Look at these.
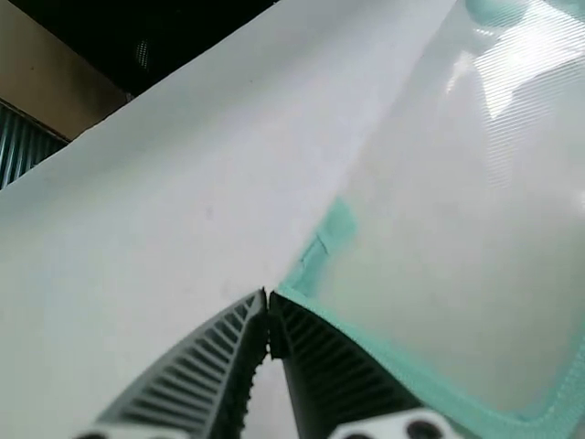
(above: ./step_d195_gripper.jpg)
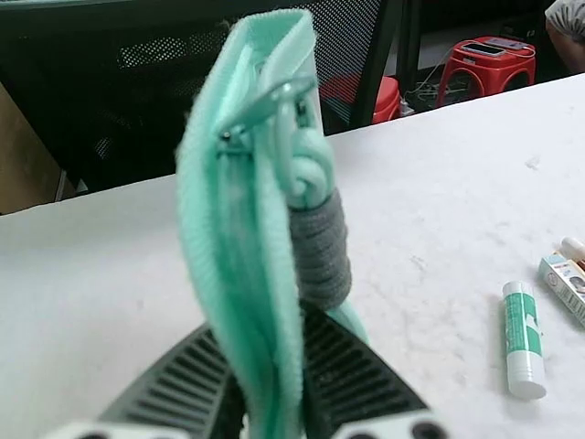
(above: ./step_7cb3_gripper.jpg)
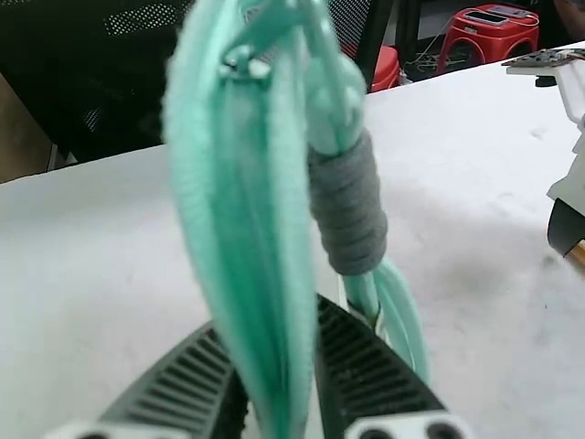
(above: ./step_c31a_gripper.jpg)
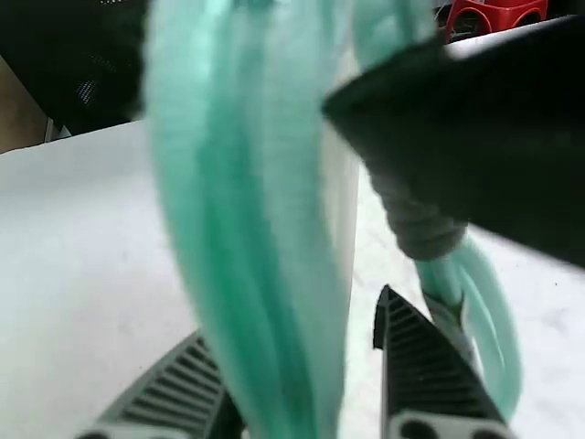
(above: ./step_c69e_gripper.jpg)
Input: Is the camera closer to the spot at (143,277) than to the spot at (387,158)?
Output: no
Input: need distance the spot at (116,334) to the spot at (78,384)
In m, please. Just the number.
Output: 0.03
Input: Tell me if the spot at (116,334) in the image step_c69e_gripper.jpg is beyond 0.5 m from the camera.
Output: no
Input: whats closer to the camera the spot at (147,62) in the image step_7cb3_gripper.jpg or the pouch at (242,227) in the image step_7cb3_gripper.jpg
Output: pouch at (242,227) in the image step_7cb3_gripper.jpg
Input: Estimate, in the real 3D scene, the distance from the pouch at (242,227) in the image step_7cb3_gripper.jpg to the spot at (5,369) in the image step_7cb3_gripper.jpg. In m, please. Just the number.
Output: 0.29
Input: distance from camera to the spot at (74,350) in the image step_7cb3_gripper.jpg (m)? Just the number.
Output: 0.30
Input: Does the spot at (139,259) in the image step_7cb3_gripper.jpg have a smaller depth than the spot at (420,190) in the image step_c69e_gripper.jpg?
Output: no
